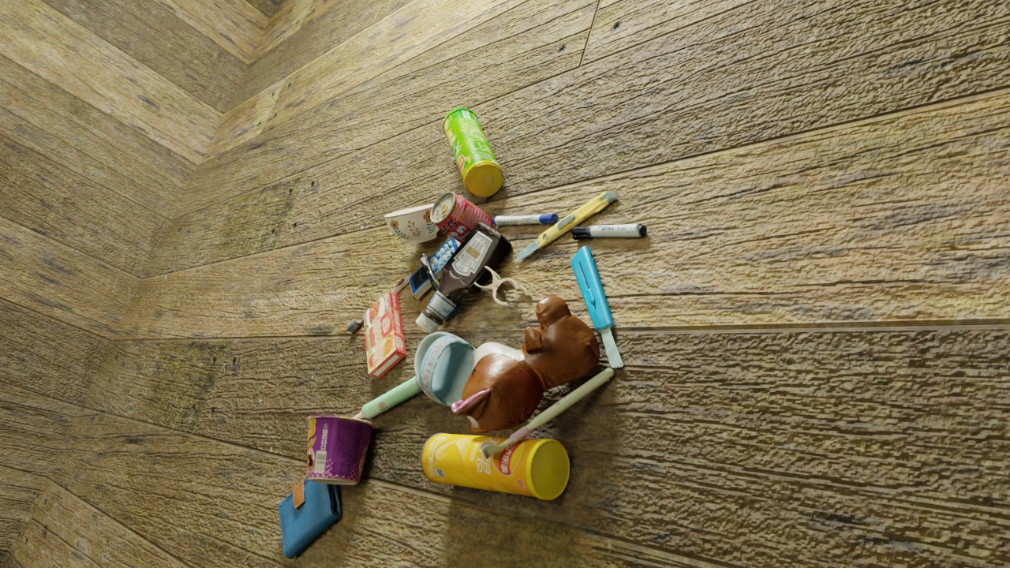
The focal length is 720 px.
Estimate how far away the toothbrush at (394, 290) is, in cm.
136.6
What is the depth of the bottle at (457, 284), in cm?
116.6
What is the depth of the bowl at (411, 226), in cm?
132.6
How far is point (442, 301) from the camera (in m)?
1.215
